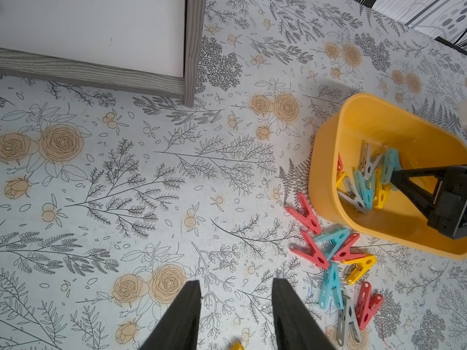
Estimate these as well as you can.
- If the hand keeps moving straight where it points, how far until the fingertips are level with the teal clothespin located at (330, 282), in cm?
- 11 centimetres.
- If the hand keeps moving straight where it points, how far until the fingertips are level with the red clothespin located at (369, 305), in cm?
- 10 centimetres.
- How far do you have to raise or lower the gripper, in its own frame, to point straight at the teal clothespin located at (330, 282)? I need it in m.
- Down: 0.14 metres.
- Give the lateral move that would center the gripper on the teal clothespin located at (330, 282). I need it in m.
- Right: 0.13 metres.
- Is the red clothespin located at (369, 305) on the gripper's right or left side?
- Right.
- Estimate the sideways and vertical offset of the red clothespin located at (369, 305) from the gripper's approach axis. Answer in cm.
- Right: 19 centimetres and down: 19 centimetres.
